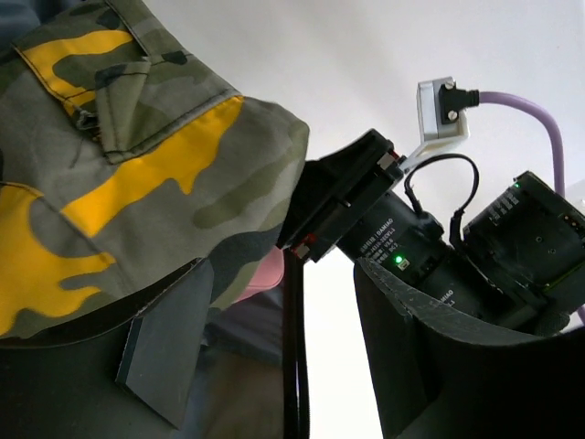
(1) Which sits closer to the camera, the spot at column 316, row 305 or the camouflage garment near column 119, row 156, in this frame?
Solution: the camouflage garment near column 119, row 156
(2) Does the spot at column 543, row 98 lie farther from the camera than the spot at column 58, row 181?
Solution: yes
(3) In terms of distance from the camera, does the spot at column 390, row 313 exceed the spot at column 118, row 274?
Solution: no
(4) What's the distance from my viewpoint to the spot at column 37, row 243?
Solution: 17.2 cm
(5) Find the distance between the spot at column 116, row 175 and the camera.
Solution: 19.6 cm
